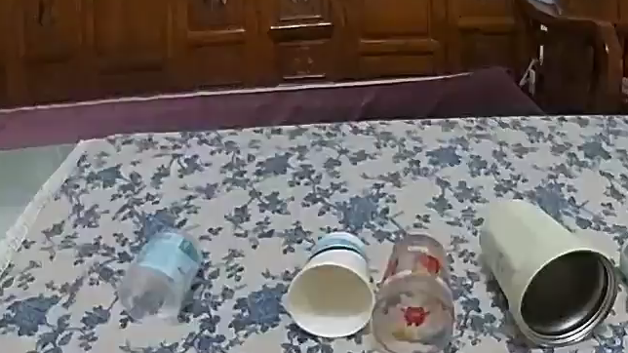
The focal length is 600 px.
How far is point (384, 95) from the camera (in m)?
1.38
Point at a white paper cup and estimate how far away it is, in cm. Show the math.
Location: (331, 297)
Edge pixels: (303, 267), (372, 309)
Apparent span = sqrt((372 - 303)**2 + (309 - 267)**2) = 81 px
True span ~ 6.6 cm
Distance = focal length * true span / apparent span = 600 * 6.6 / 81 = 48.9 cm
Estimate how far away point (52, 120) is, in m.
1.38
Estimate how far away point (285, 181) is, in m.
0.76
